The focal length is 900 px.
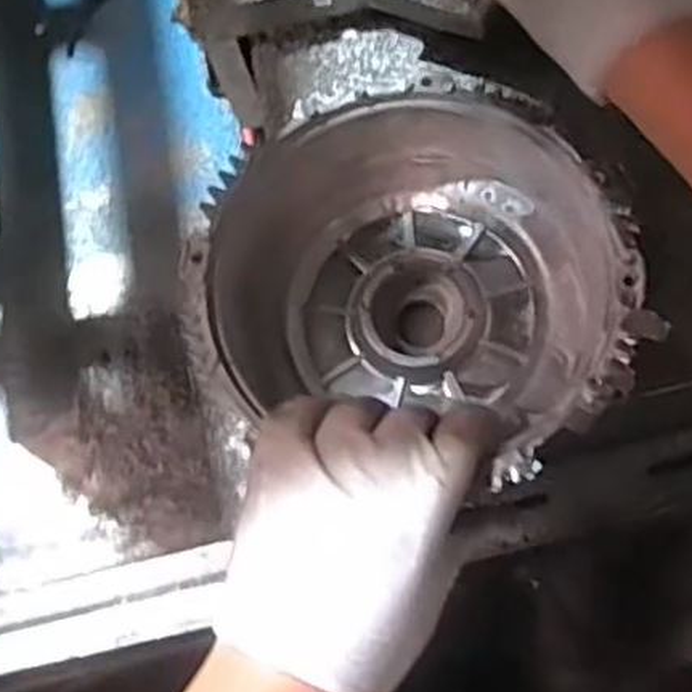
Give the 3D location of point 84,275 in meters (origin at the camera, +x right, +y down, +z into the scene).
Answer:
(-0.190, -0.055, 0.687)

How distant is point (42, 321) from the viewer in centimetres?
67.9

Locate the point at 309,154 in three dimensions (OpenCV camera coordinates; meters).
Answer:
(-0.016, -0.094, 0.433)

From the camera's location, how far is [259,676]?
342 mm

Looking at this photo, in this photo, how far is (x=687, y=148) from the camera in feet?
1.03

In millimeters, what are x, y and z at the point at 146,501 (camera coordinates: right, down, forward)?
(-130, 102, 627)

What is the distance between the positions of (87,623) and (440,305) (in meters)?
0.29

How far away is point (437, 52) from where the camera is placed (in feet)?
1.72

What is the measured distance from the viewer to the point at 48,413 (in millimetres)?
656

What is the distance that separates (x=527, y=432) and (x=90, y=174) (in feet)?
1.55

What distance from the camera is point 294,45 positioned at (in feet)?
1.75

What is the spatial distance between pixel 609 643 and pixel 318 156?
39.13 inches

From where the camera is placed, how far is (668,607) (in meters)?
1.19

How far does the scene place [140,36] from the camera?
740 mm

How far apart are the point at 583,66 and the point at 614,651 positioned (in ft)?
3.47

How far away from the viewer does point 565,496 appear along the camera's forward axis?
55.1 cm

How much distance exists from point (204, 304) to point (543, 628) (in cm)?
100.0
